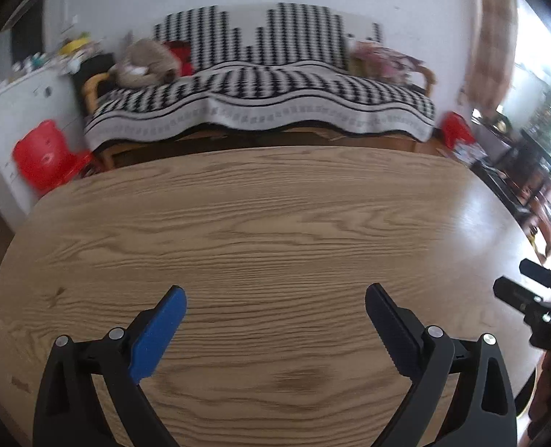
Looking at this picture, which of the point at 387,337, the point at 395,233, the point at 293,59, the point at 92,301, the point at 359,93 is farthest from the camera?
the point at 293,59

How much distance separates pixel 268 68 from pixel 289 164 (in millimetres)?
971

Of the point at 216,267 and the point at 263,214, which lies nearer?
the point at 216,267

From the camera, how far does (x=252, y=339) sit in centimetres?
18.2

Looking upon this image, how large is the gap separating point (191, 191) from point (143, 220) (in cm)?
8.5

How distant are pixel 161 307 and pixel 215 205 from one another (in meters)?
0.225

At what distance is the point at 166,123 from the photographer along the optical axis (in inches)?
28.77

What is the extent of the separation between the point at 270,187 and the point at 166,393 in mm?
292

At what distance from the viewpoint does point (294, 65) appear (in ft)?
3.359

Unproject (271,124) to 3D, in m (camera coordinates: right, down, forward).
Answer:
(-0.014, -0.378, 0.798)

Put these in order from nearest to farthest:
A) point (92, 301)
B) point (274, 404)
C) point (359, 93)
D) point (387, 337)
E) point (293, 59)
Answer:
1. point (387, 337)
2. point (274, 404)
3. point (92, 301)
4. point (359, 93)
5. point (293, 59)

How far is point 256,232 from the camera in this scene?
0.267 metres

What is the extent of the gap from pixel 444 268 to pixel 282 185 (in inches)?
10.28

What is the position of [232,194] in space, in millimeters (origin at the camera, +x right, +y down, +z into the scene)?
(-62, -41, 313)

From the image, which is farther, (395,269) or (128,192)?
(128,192)

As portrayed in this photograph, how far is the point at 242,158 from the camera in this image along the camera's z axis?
38.0 cm

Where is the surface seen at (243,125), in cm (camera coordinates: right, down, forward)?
(-12.1, -37.3, 78.4)

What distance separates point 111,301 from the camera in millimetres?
192

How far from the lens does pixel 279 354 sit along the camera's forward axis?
0.173m

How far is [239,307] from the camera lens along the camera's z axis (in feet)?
0.664

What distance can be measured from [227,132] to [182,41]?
2.517 ft

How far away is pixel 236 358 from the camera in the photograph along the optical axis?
0.553ft
